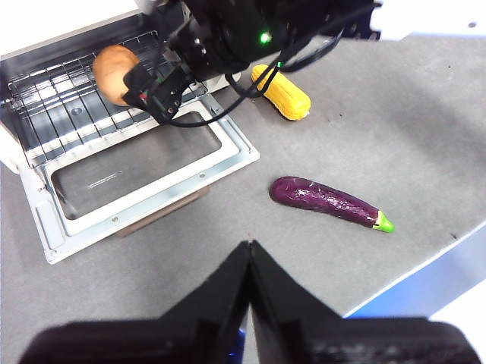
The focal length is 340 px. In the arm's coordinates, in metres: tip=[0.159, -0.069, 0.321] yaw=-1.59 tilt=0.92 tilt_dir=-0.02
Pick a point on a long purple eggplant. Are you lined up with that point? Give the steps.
Long purple eggplant: at (299, 192)
Going straight down, the gripper lands at: (250, 358)
Gap right in the image ≈ 0.068 m
Gap up in the image ≈ 0.195 m
Image right, in the arm's axes = (cos(yaw), sin(yaw)) = (cos(-1.59), sin(-1.59)) = (-0.019, -1.000)
Image up, in the arm's axes = (-sin(yaw), cos(yaw)) = (1.000, -0.019)
Move = gap right * image right + gap up * image up = 0.068 * (-0.019, -1.000) + 0.195 * (1.000, -0.019) = (0.194, -0.072) m
Goal = tip + move = (0.159, -0.069) + (0.194, -0.072) = (0.353, -0.141) m
Length of the move = sqrt(0.194^2 + (-0.072)^2) = 0.207 m
Lined up (within 0.02 m)? 0.207 >= 0.02, so no
